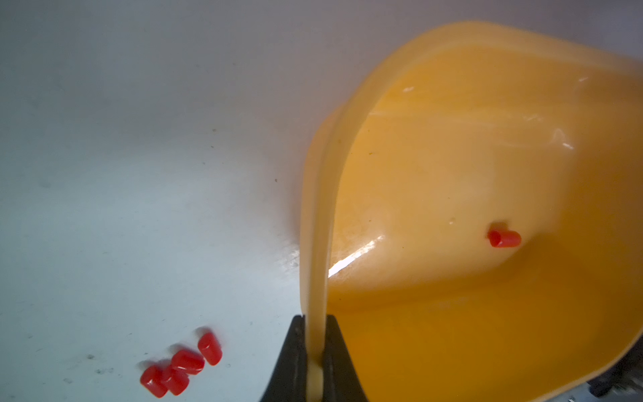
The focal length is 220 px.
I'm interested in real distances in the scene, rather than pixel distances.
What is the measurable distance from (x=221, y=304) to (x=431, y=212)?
168 mm

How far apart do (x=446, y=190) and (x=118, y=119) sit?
20.4 centimetres

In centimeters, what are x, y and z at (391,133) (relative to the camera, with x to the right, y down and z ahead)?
(4.5, -3.7, 13.9)

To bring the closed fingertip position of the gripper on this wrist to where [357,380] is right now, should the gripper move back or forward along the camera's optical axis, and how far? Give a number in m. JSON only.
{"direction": "back", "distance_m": 0.034}

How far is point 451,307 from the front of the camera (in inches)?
7.58

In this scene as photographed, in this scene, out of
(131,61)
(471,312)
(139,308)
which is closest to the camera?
(131,61)

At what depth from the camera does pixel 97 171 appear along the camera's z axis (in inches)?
4.84

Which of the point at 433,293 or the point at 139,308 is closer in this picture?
the point at 139,308

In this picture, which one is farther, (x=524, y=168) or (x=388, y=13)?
(x=524, y=168)

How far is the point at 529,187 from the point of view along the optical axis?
0.178 metres

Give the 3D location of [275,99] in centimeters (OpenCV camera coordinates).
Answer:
(-2.4, -5.2, 12.7)

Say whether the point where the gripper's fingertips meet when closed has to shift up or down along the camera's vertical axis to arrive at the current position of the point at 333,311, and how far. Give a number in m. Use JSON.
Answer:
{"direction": "down", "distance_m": 0.033}

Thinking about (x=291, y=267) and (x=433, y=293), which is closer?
(x=291, y=267)

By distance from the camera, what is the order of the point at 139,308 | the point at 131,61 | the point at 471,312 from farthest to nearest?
the point at 471,312 → the point at 139,308 → the point at 131,61

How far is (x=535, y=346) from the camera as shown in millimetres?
172

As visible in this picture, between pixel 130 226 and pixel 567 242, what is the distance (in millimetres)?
334

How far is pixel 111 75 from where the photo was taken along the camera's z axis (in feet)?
0.363

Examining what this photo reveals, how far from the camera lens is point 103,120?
4.57 inches

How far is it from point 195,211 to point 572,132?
276 millimetres

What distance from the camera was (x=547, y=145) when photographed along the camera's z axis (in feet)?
0.557

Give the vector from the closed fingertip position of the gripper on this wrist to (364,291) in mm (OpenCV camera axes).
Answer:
(37, 20, 84)

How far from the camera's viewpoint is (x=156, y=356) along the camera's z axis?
0.568 feet

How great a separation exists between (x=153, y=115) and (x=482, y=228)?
0.238m

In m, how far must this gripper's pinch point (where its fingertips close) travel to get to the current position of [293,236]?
0.070

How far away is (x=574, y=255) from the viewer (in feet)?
0.627

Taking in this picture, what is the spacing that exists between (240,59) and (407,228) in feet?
0.486

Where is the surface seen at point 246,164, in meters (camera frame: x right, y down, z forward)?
(-0.043, -0.019, 0.136)
